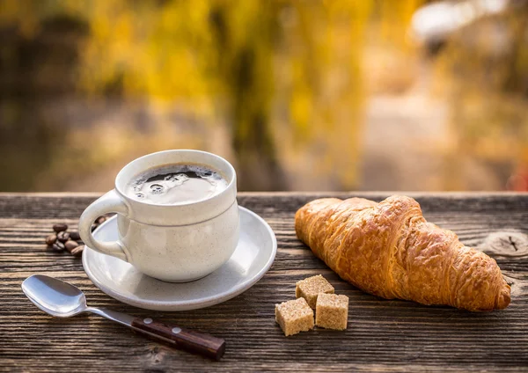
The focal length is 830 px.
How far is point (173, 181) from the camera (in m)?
0.582
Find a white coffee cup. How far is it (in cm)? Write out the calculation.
Position in the image: (169, 225)
Edge pixels: (79, 227), (238, 220)
Span in the image = √((238 − 79)² + (227 − 220)²) = 159 px
Real span ≈ 10.5 cm
Distance = focal length × real span ÷ span in the image = 830 × 10.5 ÷ 159 = 54.8 cm
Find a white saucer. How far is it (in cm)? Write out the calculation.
Position in the image: (185, 293)
Edge pixels: (93, 282), (273, 259)
Span in the image = √((273 − 93)² + (282 − 259)²) = 181 px
Real span ≈ 12.5 cm
Distance = focal length × real span ÷ span in the image = 830 × 12.5 ÷ 181 = 57.3 cm
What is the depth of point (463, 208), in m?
0.688
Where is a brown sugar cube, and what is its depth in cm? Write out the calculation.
Position in the image: (332, 311)
Edge pixels: (330, 294), (333, 328)
Span in the image = √((333 − 330)² + (328 − 294)²) = 34 px
Real span ≈ 2.2 cm
Distance = focal length × real span ÷ span in the image = 830 × 2.2 ÷ 34 = 53.7 cm
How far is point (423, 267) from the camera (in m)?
0.549
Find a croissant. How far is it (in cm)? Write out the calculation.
Position in the image: (400, 253)
Edge pixels: (297, 213), (509, 299)
Span in the image = √((509 − 297)² + (299 − 213)²) = 229 px
Real span ≈ 15.5 cm
Distance = focal length × real span ÷ span in the image = 830 × 15.5 ÷ 229 = 56.2 cm
